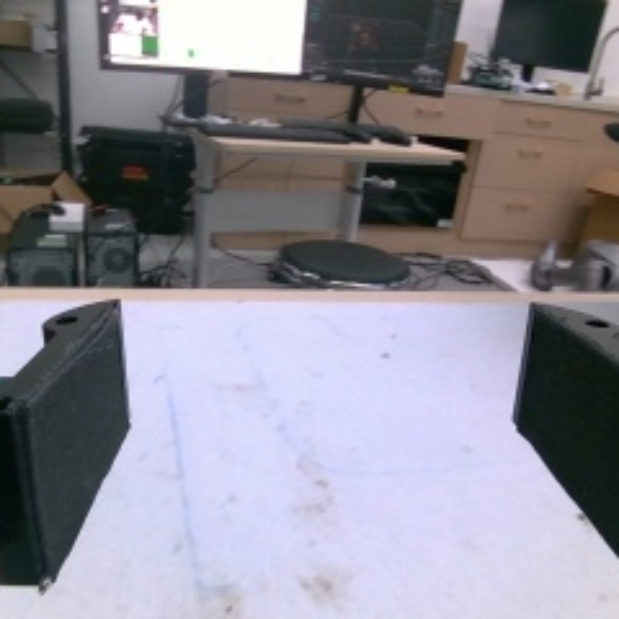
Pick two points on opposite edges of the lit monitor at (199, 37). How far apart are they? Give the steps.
Real size ~ 60.3 cm
Endpoints: (99, 37), (303, 37)
Size in the image = 303 - 99 = 204 px
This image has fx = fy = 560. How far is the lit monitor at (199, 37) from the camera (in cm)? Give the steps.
Depth = focal length * real size / size in the image = 560 * 60.3 / 204 = 165.5 cm
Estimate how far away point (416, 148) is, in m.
1.759
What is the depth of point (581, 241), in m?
3.045
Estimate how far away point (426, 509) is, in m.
0.236
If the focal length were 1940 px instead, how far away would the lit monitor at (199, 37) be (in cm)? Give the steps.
Depth = focal length * real size / size in the image = 1940 * 60.3 / 204 = 573.4 cm
